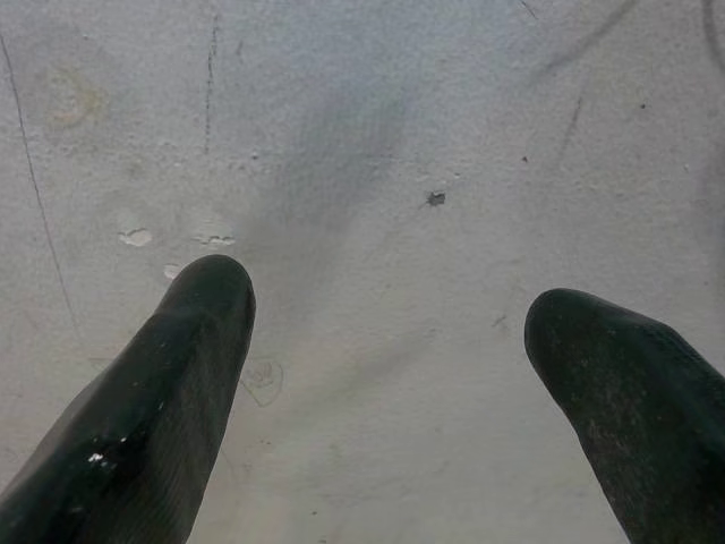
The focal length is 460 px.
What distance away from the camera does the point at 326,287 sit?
0.808 ft

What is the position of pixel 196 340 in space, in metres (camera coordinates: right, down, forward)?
(-0.026, 0.011, 0.069)

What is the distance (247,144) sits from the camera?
0.208 m

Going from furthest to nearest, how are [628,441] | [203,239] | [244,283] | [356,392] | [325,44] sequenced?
[356,392]
[203,239]
[325,44]
[244,283]
[628,441]

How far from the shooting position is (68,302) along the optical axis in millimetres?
252

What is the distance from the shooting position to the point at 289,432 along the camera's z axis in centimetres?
30.4

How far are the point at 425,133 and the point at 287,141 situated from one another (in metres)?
0.062

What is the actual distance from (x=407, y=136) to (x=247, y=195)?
80 millimetres

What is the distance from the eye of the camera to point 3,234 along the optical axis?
23.1 cm

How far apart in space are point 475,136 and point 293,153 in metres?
0.082

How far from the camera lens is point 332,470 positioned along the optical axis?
0.327m

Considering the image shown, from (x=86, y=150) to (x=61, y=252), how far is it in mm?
60

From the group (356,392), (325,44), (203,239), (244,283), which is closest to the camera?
(244,283)

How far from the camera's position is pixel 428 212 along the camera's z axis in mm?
224

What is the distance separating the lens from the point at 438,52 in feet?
0.618

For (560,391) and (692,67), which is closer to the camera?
(560,391)

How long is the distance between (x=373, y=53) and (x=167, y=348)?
0.528ft

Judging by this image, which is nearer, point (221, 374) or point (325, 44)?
point (221, 374)

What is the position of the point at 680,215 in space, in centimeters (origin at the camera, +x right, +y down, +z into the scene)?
(15.3, -2.6, 22.3)

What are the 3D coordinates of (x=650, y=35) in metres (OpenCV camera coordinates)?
(0.114, -0.093, 0.183)

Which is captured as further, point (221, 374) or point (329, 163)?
point (329, 163)

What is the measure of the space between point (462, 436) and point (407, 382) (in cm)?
6.4

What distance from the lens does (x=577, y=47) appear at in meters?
0.186
